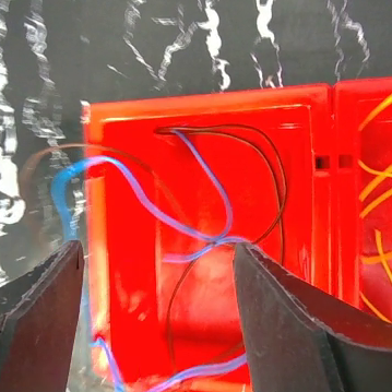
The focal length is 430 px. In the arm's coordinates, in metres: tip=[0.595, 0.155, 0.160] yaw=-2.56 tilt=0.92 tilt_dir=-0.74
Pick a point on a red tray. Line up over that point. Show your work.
Red tray: at (127, 300)
Going straight down, the gripper lands at: (223, 225)
Offset right in the picture ~ -0.048 m
Offset up in the picture ~ -0.042 m
Picture right, in the arm's axes = (cos(yaw), sin(yaw)) = (cos(-2.56), sin(-2.56)) = (-0.836, -0.549)
Picture up, in the arm's axes = (-sin(yaw), cos(yaw)) = (0.549, -0.836)
Move = offset right * picture right + offset up * picture up = -0.048 * (-0.836, -0.549) + (-0.042) * (0.549, -0.836) = (0.017, 0.061) m
New position = tip + move = (0.595, 0.155) + (0.017, 0.061) = (0.612, 0.216) m
Length of the move = sqrt(0.017**2 + 0.061**2) = 0.063 m
Lined up already (within 0.02 m)? 0.063 >= 0.02, so no
